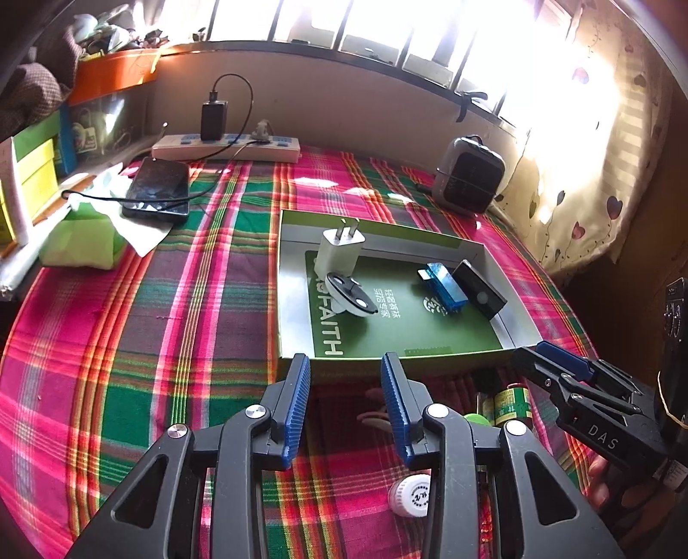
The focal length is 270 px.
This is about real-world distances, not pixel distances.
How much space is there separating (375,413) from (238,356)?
93mm

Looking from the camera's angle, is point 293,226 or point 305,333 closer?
point 305,333

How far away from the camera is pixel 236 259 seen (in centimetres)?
21.6

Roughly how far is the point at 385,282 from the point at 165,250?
0.685 ft

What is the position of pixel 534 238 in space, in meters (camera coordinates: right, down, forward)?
(0.490, -0.137, 0.540)

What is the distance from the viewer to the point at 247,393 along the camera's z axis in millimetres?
145

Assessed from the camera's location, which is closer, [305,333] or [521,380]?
[305,333]

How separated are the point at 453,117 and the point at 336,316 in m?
0.58

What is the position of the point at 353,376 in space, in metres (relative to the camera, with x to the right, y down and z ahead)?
(0.006, 0.051, 0.155)

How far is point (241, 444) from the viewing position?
0.199ft

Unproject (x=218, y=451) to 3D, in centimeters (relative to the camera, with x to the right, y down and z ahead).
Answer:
(-3.5, 4.4, 5.8)

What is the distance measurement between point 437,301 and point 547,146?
62.5 centimetres

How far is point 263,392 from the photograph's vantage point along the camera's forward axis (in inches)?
5.84

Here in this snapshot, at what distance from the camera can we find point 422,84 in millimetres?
428

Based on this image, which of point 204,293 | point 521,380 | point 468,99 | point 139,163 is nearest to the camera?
point 204,293

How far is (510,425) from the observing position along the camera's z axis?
0.208 ft

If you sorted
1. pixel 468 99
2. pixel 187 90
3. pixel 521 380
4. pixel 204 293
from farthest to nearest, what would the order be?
pixel 468 99, pixel 187 90, pixel 521 380, pixel 204 293

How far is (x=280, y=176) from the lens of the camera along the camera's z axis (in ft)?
1.13

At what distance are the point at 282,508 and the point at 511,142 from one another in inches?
32.33

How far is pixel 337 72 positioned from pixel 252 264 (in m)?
0.47

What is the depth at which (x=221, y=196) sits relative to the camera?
278 mm

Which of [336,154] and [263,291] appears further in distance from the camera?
[336,154]

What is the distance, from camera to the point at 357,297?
19.5 cm
